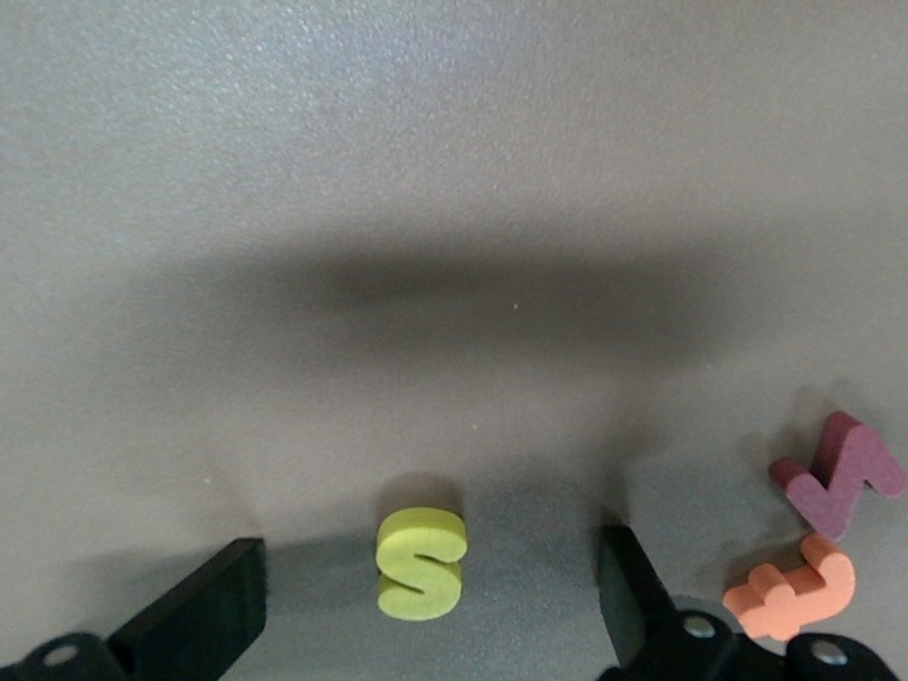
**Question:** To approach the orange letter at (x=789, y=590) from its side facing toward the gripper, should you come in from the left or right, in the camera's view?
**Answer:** left

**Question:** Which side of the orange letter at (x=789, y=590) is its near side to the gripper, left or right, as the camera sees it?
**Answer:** left

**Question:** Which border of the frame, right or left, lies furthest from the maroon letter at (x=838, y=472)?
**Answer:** left

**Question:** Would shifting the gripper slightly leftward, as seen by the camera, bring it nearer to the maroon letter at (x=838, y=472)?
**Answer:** no

